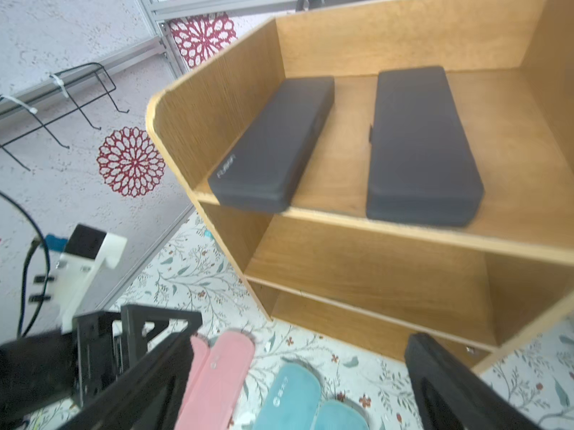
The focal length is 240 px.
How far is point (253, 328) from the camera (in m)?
0.477
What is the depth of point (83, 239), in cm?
24.5
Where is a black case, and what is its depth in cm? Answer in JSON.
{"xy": [424, 180], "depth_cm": 15.6}
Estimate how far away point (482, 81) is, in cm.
27.4
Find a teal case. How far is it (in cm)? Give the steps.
Location: (288, 411)
Opposite edges: (268, 393), (315, 414)
Span in the image = √((315 − 268)² + (414 − 393)²) = 51 px
True span ≈ 8.0 cm
Depth = focal length × true span ÷ span in the image = 240 × 8.0 ÷ 51 = 37.6 cm
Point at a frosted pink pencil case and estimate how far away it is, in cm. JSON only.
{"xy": [211, 396], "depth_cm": 40.9}
